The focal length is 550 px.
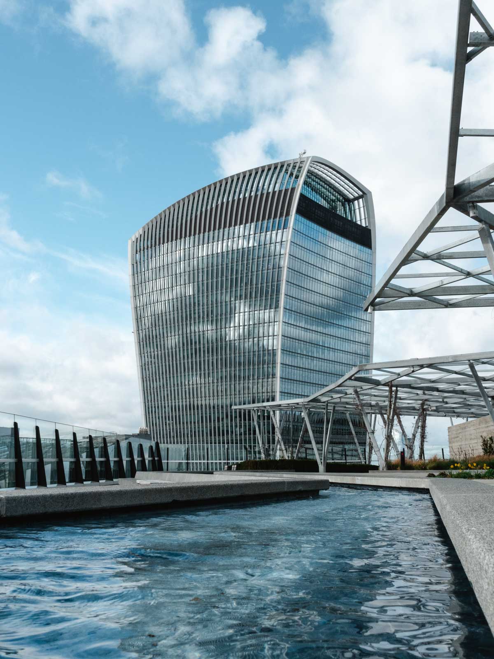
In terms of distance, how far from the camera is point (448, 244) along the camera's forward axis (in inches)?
446

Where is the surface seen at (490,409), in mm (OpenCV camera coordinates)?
(10731, 3529, 24375)

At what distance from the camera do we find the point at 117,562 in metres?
6.70

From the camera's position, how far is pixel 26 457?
24094 millimetres

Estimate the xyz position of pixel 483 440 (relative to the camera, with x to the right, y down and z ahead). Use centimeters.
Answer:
(1388, 649, 3247)

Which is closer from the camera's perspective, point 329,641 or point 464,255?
point 329,641

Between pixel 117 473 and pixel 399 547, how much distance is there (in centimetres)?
2785

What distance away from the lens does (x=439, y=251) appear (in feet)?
37.1

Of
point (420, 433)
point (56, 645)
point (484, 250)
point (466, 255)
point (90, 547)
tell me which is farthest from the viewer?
point (420, 433)

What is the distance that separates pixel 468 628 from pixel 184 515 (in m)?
8.36

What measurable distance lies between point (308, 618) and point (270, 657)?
0.89 m

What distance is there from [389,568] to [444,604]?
1.60 m

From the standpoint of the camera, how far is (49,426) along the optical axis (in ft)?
85.5

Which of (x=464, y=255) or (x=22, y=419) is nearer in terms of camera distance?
(x=464, y=255)

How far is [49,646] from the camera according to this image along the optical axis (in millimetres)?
3859

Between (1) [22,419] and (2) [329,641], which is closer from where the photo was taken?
(2) [329,641]

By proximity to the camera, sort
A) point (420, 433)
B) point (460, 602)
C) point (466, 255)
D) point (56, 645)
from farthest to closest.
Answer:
point (420, 433) → point (466, 255) → point (460, 602) → point (56, 645)

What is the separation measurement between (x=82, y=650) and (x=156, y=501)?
851cm

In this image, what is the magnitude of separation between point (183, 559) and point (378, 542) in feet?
10.6

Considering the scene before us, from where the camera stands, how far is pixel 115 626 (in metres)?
4.28

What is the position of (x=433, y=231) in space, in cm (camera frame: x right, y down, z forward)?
(351, -185, 1042)

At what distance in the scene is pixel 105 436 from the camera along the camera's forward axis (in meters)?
32.6

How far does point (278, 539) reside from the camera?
8.45 meters
